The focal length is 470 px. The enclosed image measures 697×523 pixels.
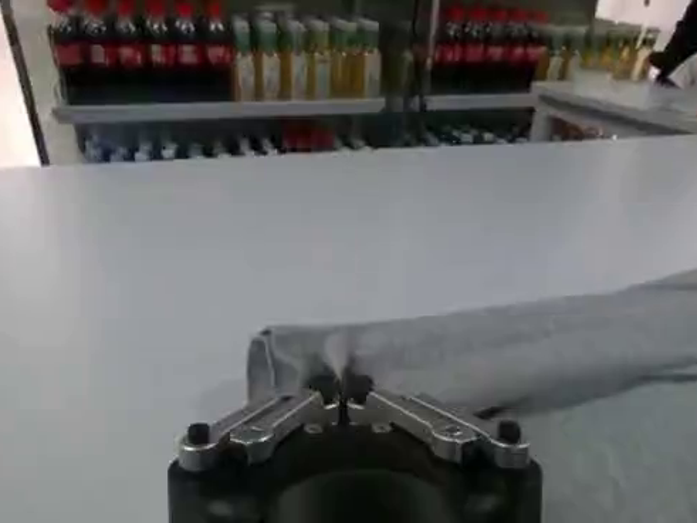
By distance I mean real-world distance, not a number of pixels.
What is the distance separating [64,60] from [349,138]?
83.6 cm

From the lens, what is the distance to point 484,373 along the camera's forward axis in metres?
0.25

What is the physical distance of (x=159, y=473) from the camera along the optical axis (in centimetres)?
19.0

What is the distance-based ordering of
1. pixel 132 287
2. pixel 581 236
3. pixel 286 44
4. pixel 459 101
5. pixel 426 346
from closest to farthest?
1. pixel 426 346
2. pixel 132 287
3. pixel 581 236
4. pixel 286 44
5. pixel 459 101

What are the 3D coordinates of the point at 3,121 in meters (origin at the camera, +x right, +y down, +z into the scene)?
(-1.253, -0.509, 1.600)

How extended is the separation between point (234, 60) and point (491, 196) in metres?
0.96

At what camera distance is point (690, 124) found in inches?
38.42

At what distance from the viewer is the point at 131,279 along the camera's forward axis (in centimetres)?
32.2

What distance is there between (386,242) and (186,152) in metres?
1.13

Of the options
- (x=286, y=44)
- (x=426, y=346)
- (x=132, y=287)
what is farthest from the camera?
(x=286, y=44)

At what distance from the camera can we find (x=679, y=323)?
309 mm

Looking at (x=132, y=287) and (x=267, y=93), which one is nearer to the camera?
(x=132, y=287)

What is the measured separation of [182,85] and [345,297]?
111.2 centimetres

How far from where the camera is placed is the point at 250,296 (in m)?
0.31

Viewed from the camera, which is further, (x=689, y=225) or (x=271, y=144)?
(x=271, y=144)

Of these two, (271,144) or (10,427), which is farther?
(271,144)

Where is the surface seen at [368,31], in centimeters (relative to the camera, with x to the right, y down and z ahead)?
(5.3, -63.4, 130.8)

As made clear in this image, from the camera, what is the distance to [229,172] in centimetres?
53.9

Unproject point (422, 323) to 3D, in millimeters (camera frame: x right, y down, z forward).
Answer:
(44, 38, 288)

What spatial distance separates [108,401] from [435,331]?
181 mm

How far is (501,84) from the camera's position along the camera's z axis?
5.032ft

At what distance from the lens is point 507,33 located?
1456 mm

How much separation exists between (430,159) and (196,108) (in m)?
0.82
